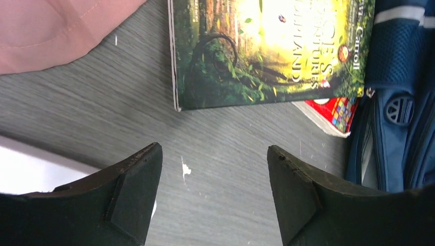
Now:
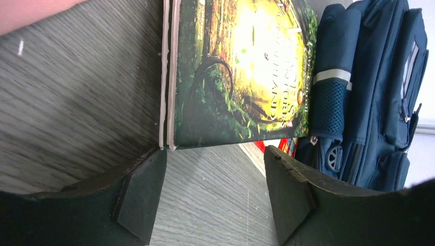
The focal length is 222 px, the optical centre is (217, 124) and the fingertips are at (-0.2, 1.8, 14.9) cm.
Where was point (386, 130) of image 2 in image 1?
out of view
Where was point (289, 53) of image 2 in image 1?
[320, 7]
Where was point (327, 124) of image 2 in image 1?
[385, 73]
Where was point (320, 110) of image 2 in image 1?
[377, 58]
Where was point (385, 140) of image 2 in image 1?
out of view
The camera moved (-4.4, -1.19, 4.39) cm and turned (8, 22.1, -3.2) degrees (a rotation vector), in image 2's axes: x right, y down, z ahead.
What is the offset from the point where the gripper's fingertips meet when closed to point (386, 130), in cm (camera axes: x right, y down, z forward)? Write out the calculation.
Same point in image 1: out of view, so can't triangulate
Depth by eye ≈ 26.5 cm
Right of the camera ≈ 20.4 cm
Down from the camera ≈ 0.7 cm
From the fingertips = (right, down, depth) - fingertips = (20.4, 0.7, 26.5) - (-0.2, 1.8, 14.9) = (20.6, -1.1, 11.6) cm
Would closing now pinch that exact spot? no
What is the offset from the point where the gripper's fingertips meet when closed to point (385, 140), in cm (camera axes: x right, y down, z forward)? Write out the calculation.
Same point in image 1: out of view, so can't triangulate
Depth by eye ≈ 27.2 cm
Right of the camera ≈ 20.9 cm
Down from the camera ≈ 2.0 cm
From the fingertips = (right, down, depth) - fingertips = (20.9, 2.0, 27.2) - (-0.2, 1.8, 14.9) = (21.1, 0.2, 12.3) cm
Would closing now pinch that exact spot? no
